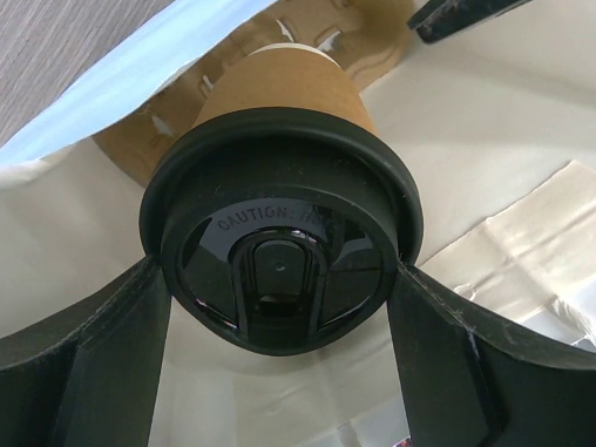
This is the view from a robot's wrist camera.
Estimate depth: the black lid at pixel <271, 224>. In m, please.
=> 0.129
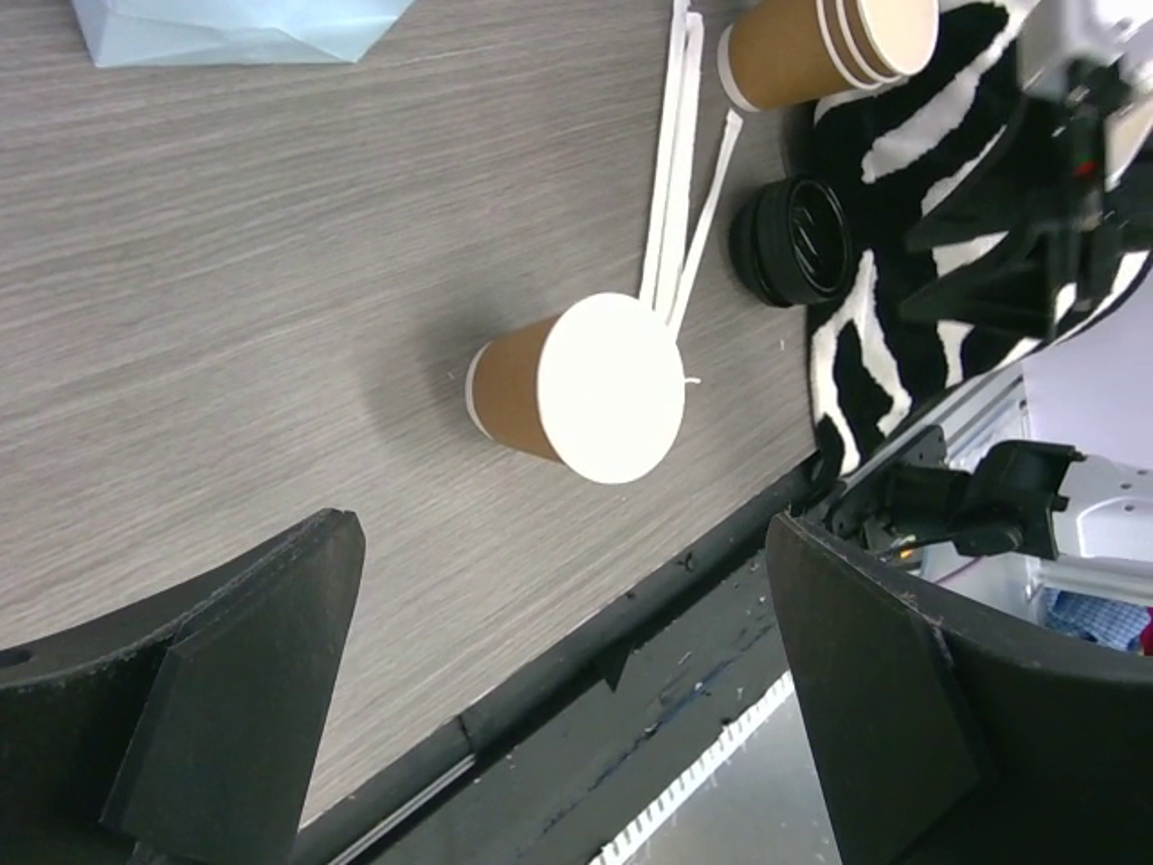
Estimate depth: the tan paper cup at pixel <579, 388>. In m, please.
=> 0.316
